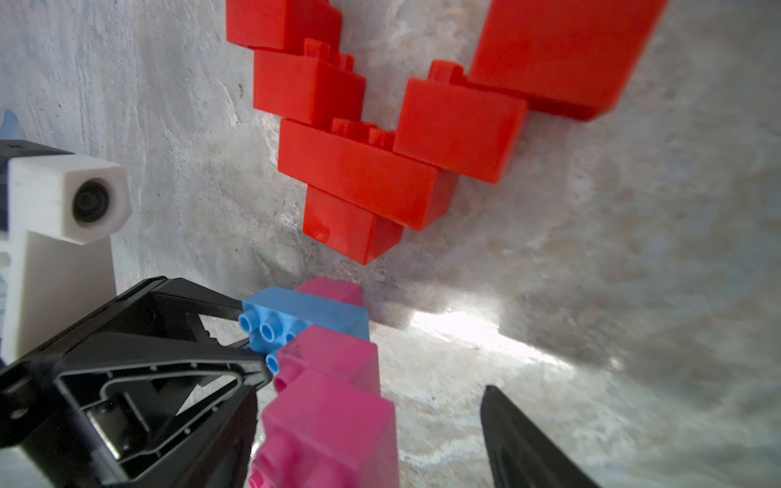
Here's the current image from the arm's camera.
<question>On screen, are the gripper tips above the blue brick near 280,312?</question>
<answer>no</answer>
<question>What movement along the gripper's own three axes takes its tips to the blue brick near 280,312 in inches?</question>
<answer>1.7 in left, then 0.2 in up, then 1.4 in forward</answer>
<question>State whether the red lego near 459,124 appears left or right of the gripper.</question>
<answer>right</answer>
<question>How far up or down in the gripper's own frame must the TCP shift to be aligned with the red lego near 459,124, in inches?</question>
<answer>3.2 in up</answer>
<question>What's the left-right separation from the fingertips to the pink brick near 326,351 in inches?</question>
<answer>0.7 in left</answer>
